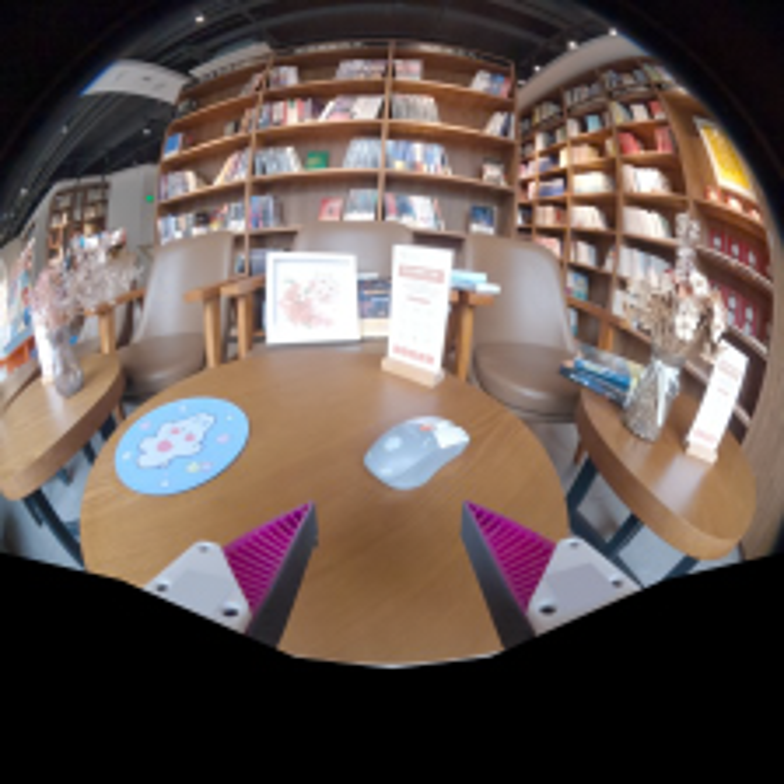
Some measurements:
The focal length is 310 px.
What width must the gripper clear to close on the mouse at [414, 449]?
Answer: 58 mm
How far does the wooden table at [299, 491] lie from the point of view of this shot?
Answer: 278 mm
